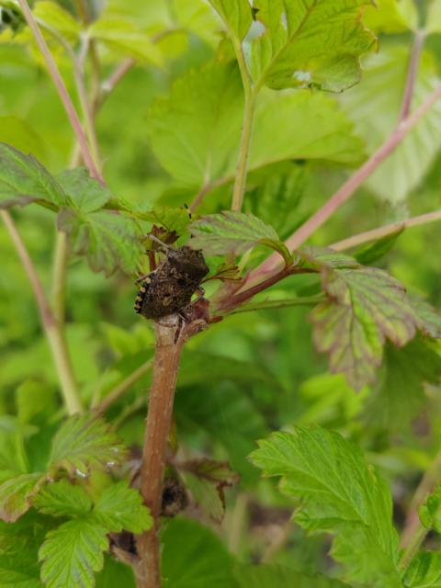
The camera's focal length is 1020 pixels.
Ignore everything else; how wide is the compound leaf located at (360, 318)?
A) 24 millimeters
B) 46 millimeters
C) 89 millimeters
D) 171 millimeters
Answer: A) 24 millimeters
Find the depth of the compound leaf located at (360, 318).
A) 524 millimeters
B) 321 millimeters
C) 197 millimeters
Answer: C) 197 millimeters
